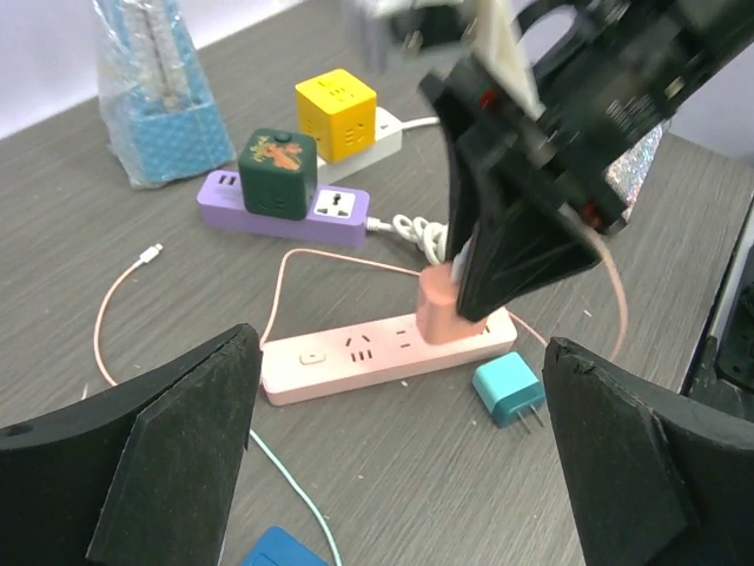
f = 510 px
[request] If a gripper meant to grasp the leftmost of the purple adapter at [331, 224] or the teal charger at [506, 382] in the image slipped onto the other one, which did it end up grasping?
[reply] The teal charger.
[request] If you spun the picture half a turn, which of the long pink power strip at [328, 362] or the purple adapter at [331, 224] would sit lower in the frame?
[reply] The purple adapter.
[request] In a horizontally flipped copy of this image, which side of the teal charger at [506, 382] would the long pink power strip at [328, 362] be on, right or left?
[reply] Right.
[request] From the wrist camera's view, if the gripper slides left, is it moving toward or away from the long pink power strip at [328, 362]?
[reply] Toward.
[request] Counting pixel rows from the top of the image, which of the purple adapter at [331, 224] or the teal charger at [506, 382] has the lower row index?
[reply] The purple adapter.
